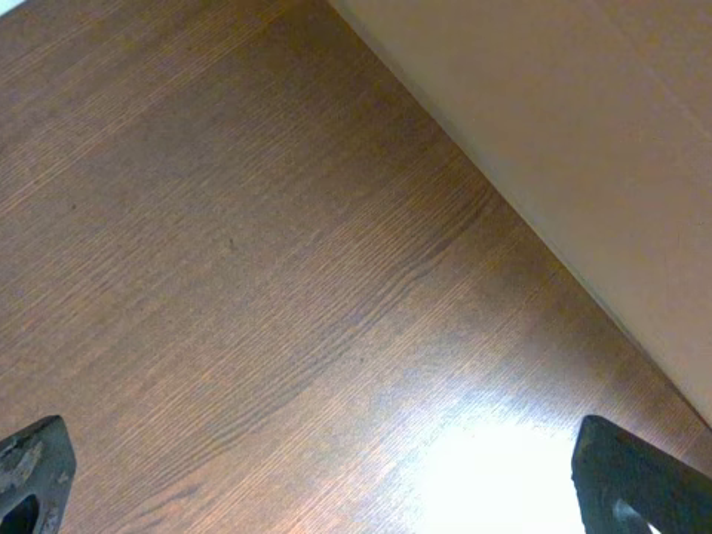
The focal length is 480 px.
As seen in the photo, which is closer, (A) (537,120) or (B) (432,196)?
(A) (537,120)

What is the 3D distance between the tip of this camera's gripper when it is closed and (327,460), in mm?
333

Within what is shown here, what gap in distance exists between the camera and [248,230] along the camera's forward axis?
0.418 meters

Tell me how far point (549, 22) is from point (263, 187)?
25.1 cm

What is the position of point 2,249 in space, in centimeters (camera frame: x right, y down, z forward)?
(-29.1, -1.4, 37.7)

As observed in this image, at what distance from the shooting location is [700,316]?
38.8 cm

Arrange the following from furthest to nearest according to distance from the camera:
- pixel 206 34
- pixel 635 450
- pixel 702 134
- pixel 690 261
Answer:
pixel 206 34, pixel 690 261, pixel 702 134, pixel 635 450

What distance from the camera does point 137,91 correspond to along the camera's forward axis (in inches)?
16.43

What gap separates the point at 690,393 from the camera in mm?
463

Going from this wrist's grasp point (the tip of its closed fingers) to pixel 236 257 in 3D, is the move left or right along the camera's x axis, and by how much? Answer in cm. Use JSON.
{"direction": "left", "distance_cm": 9.8}

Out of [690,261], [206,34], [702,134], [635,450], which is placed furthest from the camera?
[206,34]

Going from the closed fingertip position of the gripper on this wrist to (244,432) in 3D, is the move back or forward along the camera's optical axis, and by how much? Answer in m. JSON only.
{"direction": "forward", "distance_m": 0.297}

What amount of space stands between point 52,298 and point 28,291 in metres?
0.020

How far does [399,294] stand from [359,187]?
0.341 feet

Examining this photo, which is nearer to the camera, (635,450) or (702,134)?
(635,450)

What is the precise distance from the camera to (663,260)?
37.9 cm

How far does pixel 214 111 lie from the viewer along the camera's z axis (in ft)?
1.404

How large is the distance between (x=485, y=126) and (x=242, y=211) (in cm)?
22.6

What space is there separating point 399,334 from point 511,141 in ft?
0.627

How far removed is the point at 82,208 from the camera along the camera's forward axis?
15.49 inches

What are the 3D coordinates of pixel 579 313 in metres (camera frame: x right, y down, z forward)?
(0.210, 0.044, 0.466)

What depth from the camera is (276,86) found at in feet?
1.454

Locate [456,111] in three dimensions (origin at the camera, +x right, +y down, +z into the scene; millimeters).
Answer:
(90, -141, 443)

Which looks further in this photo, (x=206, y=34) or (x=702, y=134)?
(x=206, y=34)

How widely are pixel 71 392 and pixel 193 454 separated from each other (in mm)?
109

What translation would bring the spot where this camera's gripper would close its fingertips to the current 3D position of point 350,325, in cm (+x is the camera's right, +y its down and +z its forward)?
(0.1, 1.7, 32.8)

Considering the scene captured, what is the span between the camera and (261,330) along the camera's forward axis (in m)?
0.407
